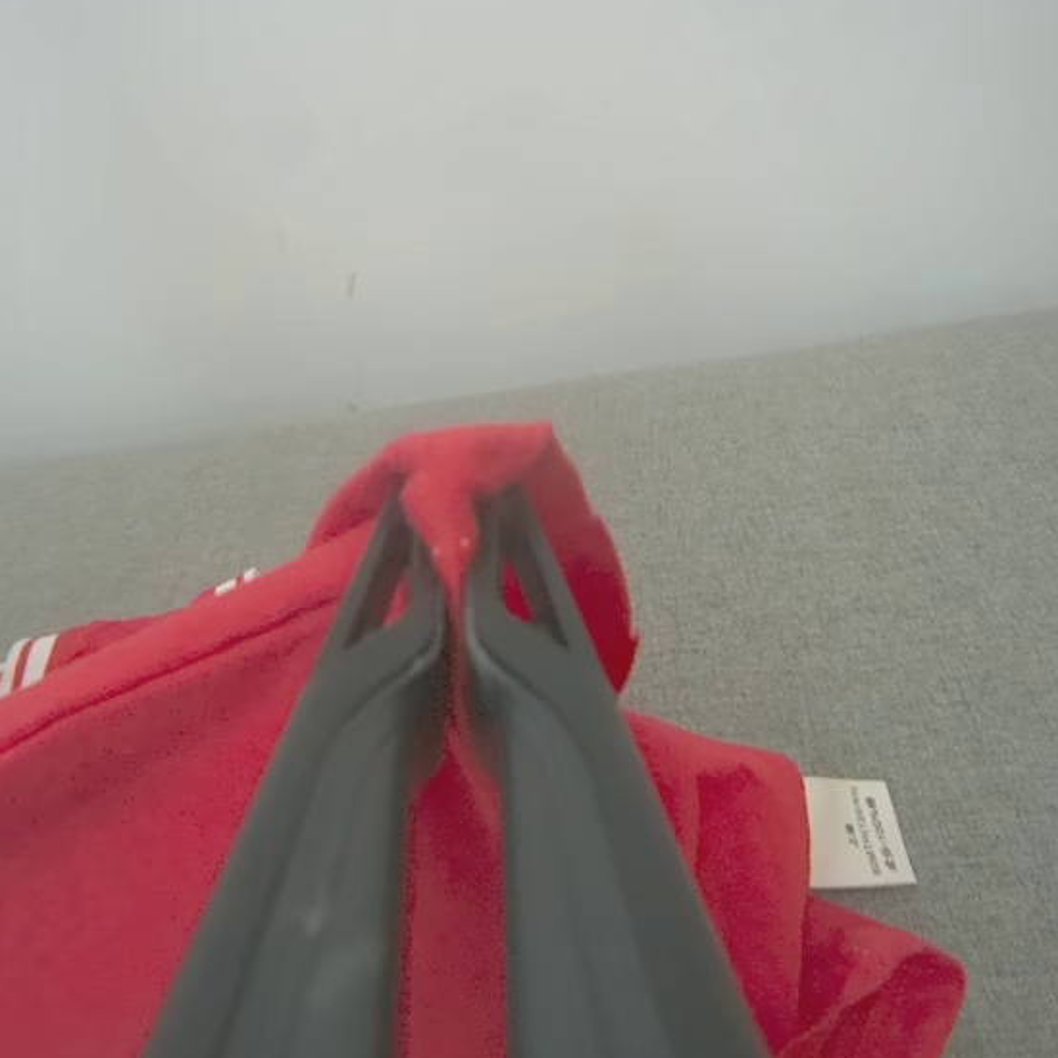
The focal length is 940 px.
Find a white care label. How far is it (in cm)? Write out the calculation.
Pixel: (853, 833)
Edges: (855, 780), (863, 885)
Size in pixels = √((863 − 855)² + (885 − 780)²) = 105 px
True size ≈ 2.7 cm
Depth = focal length × true size / size in pixels = 940 × 2.7 / 105 = 24.2 cm
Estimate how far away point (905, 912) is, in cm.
22.9
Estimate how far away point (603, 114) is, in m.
0.505
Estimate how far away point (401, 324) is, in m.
0.593
